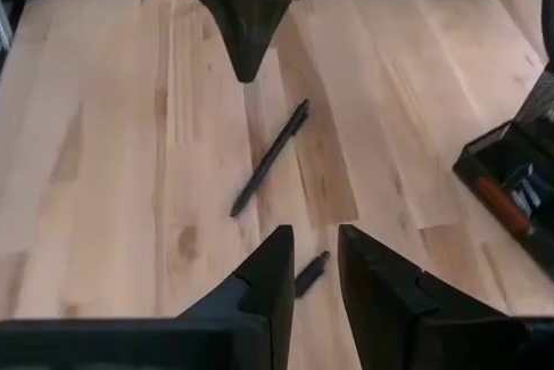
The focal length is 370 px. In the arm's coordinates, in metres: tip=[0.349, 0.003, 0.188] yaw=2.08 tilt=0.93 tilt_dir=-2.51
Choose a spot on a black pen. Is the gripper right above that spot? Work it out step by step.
Black pen: pixel (297, 118)
Going straight down, the gripper lands at: (343, 340)
Error right in the picture ≈ -0.029 m
Error up in the picture ≈ 0.203 m
Picture right, in the arm's axes = (cos(yaw), sin(yaw)) = (cos(2.08), sin(2.08)) = (-0.487, 0.873)
Picture up, in the arm's axes = (-sin(yaw), cos(yaw)) = (-0.873, -0.487)
Move = error right × picture right + error up × picture up = -0.029 × (-0.487, 0.873) + 0.203 × (-0.873, -0.487) = (-0.163, -0.124) m
New position = tip + move = (0.349, 0.003) + (-0.163, -0.124) = (0.186, -0.121) m
Length of the move = √((-0.163)² + (-0.124)²) = 0.205 m
Lined up (within 0.02 m)? 0.205 ≥ 0.02, so no
